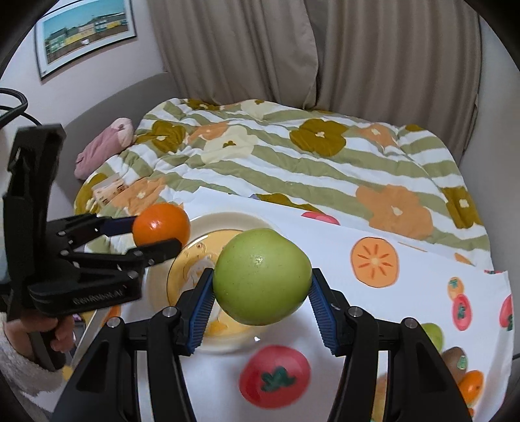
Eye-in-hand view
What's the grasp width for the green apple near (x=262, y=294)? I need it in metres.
0.050
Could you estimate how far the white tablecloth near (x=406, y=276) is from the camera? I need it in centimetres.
22.6
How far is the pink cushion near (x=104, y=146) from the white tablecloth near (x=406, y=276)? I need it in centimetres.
117.3
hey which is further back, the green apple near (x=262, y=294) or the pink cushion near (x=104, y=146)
pink cushion
